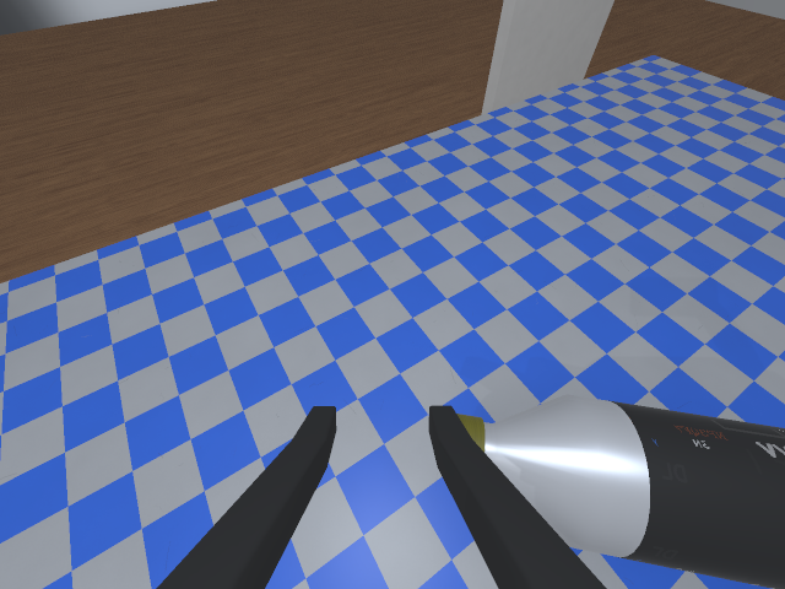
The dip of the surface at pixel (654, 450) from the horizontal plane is 5°.
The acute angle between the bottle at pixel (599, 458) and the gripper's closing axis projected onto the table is 10°.
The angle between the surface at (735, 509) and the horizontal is 25°.
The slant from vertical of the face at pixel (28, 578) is 90°.
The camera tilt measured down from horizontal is 53°.
